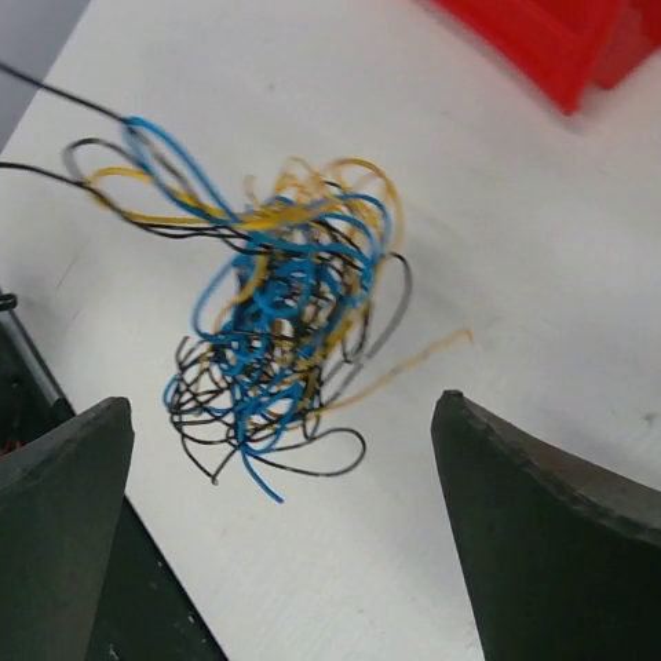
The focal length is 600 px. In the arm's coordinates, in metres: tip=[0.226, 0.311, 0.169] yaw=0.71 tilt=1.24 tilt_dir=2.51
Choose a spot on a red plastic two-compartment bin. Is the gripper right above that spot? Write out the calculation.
Red plastic two-compartment bin: at (576, 42)
Where the gripper would land: (477, 455)
Gap right in the picture ~ 0.071 m
Gap up in the picture ~ 0.158 m
Picture right, in the arm's axes = (cos(yaw), sin(yaw)) = (cos(0.71), sin(0.71)) = (0.758, 0.652)
Picture up, in the arm's axes = (-sin(yaw), cos(yaw)) = (-0.652, 0.758)
Move = gap right * picture right + gap up * picture up = 0.071 * (0.758, 0.652) + 0.158 * (-0.652, 0.758) = (-0.049, 0.166) m
Target = tip + move = (0.226, 0.311) + (-0.049, 0.166) = (0.177, 0.477) m
Distance to move = sqrt((-0.049)**2 + 0.166**2) = 0.173 m
Lined up (within 0.02 m)? 0.173 >= 0.02, so no
